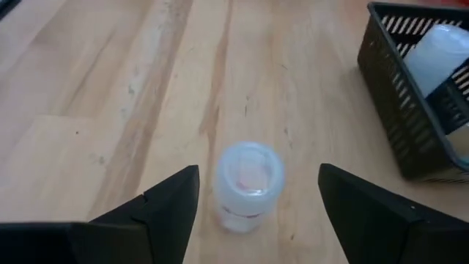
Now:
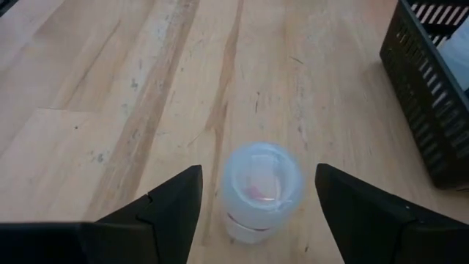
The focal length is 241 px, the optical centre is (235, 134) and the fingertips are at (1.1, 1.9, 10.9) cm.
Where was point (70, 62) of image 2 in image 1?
[68, 70]
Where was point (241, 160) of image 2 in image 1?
[233, 158]
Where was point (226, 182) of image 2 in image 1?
[220, 177]
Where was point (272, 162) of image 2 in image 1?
[260, 159]
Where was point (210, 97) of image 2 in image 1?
[203, 102]
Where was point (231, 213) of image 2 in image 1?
[225, 204]
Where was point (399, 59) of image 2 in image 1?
[373, 66]
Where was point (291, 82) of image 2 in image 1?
[277, 87]
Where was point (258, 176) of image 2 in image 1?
[248, 171]
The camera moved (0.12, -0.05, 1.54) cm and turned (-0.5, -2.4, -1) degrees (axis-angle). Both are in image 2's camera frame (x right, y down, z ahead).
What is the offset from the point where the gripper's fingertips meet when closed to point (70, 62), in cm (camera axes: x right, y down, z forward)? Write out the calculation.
Same point in image 1: (68, 70)
Lens distortion: small
With the camera's turn undone = (68, 70) rotated by (0.5, 2.4, 1) degrees = (83, 67)
Shift in x = 83 - 70 = 13 px
Pixels from centre = 83 - 235 = -152 px
Depth = (focal length * move right - pixels from centre * move ahead) / shift = (241 * 0.12 - (-152) * 1.54) / 13 = (28.92 - (-234.08)) / 13 = 263 / 13 = 20.2 cm
Right of the camera: about -14.0 cm
Down from the camera: about -6.1 cm
From the fingertips = (right, down, depth) - fingertips = (-14.0, -6.1, 20.2) - (1.1, 1.9, 10.9) = (-15.1, -8.0, 9.3) cm
If I closed now, would that point be between the fingertips? no
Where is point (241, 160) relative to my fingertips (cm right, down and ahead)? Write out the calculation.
Same point in image 1: (233, 158)
Lens distortion: small
With the camera's turn undone = (233, 158) rotated by (0.5, 2.4, 1) degrees = (243, 156)
Shift in y = 156 - 160 = -4 px, too small to triangulate
Estimated depth: about 9.5 cm
Right of the camera = (x - centre x) * depth / focal length = (241 - 235) * 9.5 / 241 = 0.2 cm
Down from the camera = (y - centre y) * depth / focal length = (160 - 134) * 9.5 / 241 = 1.0 cm
From the fingertips = (right, down, depth) - fingertips = (0.2, 1.0, 9.5) - (1.1, 1.9, 10.9) = (-0.9, -0.9, -1.4) cm
If I closed now, would that point be between the fingertips? maybe
